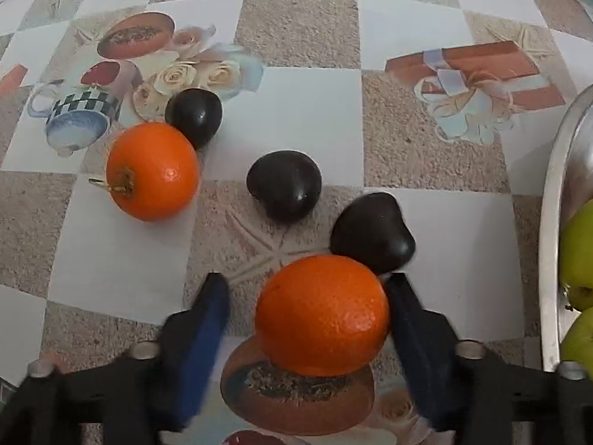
The span of the orange seen at (x=322, y=312) from edge to edge is 4 centimeters.
The distance between the lens and the orange seen at (x=322, y=312) is 9 centimeters.
